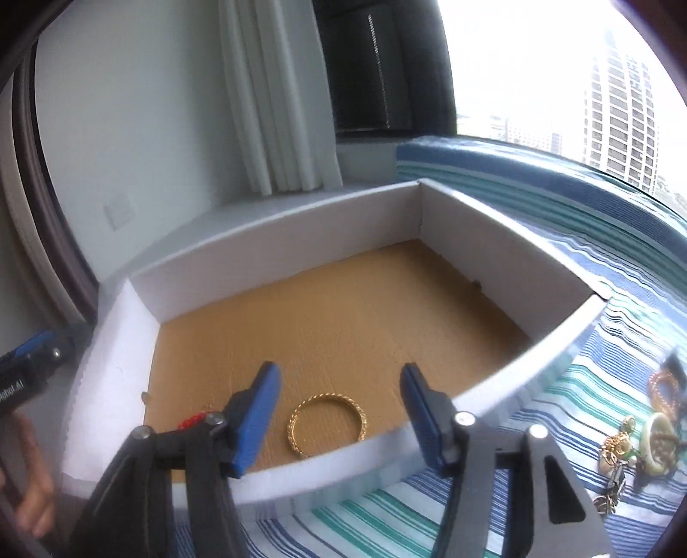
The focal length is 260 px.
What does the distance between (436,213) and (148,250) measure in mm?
728

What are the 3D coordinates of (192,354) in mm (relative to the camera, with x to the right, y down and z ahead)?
(-177, 72, 276)

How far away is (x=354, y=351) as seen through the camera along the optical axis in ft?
0.85

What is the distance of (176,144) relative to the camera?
23.32 inches

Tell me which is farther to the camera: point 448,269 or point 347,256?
point 347,256

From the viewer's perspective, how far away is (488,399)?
0.351 ft

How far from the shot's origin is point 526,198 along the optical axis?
43.3cm

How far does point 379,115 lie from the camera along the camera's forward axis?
67.6 centimetres

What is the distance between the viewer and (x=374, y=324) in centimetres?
28.2

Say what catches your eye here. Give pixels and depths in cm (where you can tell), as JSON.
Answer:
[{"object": "white box", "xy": [274, 240], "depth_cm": 34.2}, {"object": "striped cloth", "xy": [430, 515]}]

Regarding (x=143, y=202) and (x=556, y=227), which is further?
(x=143, y=202)

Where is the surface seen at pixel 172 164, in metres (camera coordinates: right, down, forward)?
(-0.511, -0.396, 0.615)

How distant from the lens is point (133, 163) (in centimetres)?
51.9

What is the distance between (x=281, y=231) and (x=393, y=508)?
330 mm

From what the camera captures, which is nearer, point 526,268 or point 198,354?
point 526,268

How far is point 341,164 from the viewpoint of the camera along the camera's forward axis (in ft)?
2.36

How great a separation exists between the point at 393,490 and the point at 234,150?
952 mm

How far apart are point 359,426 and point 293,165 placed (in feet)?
2.24
